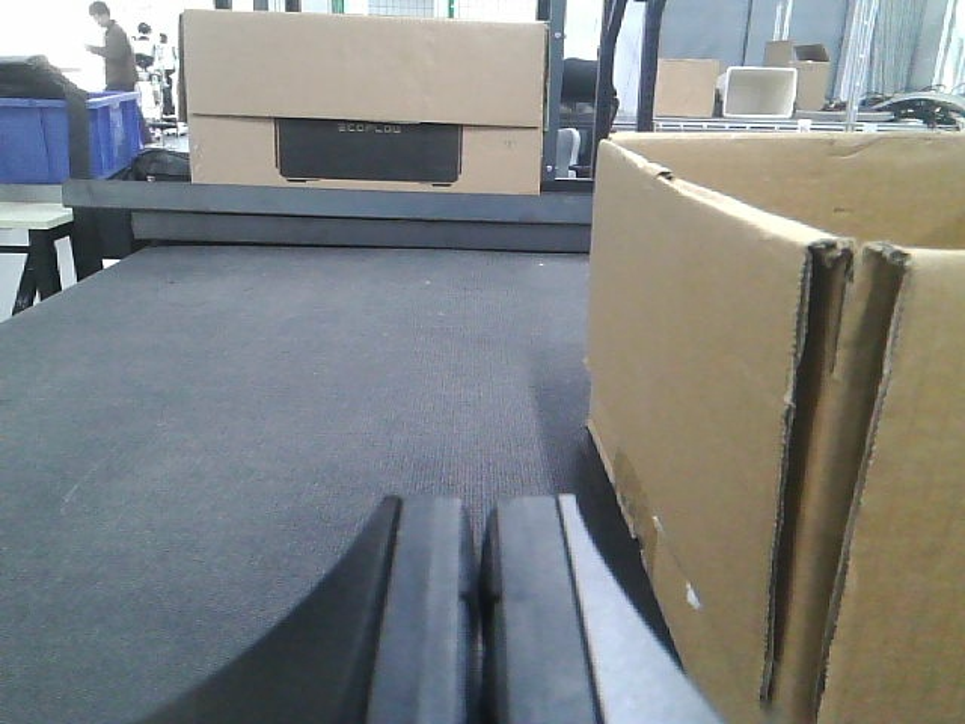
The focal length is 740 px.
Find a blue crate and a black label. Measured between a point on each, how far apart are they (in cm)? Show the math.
Blue crate: at (33, 139), depth ≈ 149.6 cm
Black label: at (370, 154), depth ≈ 100.5 cm
Offset in the image plane ≈ 74.5 cm
Depth offset = 149.6 - 100.5 = 49.1 cm
Distance = sqrt(offset in the image plane^2 + depth offset^2) = sqrt(74.5^2 + 49.1^2) = 89.2 cm
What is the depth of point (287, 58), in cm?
96.8
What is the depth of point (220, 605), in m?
0.348
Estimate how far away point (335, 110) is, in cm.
98.7
